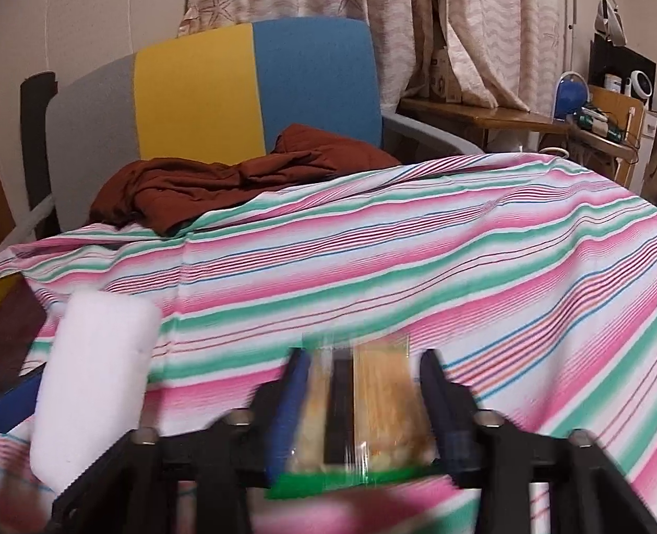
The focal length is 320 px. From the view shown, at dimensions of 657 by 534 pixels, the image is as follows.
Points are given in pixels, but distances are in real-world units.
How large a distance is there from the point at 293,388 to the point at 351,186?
0.320m

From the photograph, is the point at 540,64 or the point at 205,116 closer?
the point at 205,116

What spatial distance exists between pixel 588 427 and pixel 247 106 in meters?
0.965

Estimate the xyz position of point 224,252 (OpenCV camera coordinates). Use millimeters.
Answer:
(-100, -14, 297)

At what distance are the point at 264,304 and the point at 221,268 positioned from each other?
0.068 m

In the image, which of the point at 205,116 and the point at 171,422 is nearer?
the point at 171,422

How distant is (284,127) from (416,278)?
0.772 m

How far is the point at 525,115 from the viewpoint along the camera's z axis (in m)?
0.952

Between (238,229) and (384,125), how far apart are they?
2.608 ft

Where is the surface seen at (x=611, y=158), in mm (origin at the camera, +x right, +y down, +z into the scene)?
(1597, -641, 1222)

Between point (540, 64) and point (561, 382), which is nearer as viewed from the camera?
point (561, 382)

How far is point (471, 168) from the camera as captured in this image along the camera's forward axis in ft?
1.432

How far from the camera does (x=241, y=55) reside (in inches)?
30.01

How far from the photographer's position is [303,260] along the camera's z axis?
0.918ft

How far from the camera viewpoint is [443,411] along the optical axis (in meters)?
0.079

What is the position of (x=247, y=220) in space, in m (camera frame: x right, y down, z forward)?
(-0.089, -0.050, 0.341)

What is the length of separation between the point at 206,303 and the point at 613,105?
225.2cm

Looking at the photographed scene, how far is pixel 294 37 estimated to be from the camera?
0.784 metres

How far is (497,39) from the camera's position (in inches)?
36.96

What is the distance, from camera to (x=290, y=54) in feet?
2.608

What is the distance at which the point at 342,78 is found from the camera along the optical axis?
85.5cm

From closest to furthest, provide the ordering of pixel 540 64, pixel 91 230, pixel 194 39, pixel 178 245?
pixel 178 245 → pixel 91 230 → pixel 194 39 → pixel 540 64

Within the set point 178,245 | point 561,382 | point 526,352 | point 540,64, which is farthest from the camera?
point 540,64
